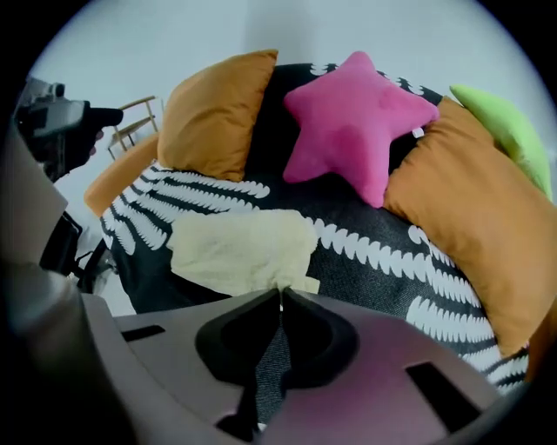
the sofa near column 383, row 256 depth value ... 165 millimeters
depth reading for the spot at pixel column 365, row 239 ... 188 millimeters
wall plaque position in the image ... wall plaque not visible
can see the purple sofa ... no
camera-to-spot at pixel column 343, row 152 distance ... 212 millimeters
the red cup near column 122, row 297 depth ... no red cup in this image
